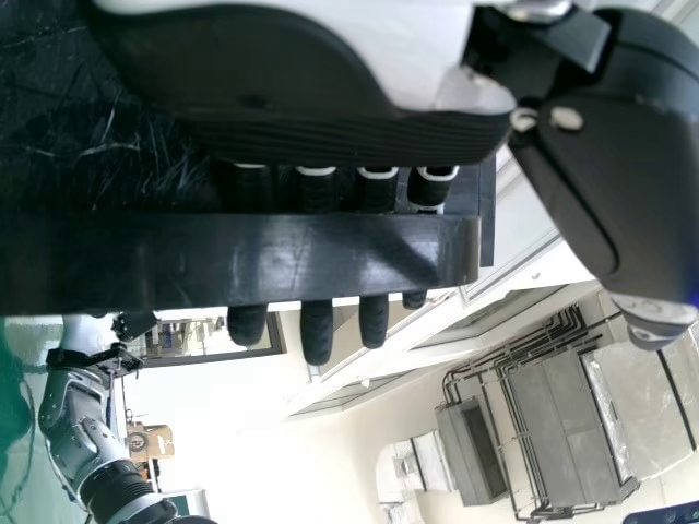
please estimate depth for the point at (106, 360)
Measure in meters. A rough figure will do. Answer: 0.33m.
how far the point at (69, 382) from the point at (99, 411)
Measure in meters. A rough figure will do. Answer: 0.04m.
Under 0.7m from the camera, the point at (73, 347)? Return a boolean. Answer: True
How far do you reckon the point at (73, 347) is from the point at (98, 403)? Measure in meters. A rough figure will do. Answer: 0.06m.
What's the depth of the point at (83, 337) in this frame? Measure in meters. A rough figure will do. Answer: 0.34m.
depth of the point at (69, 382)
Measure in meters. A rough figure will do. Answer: 0.31m.
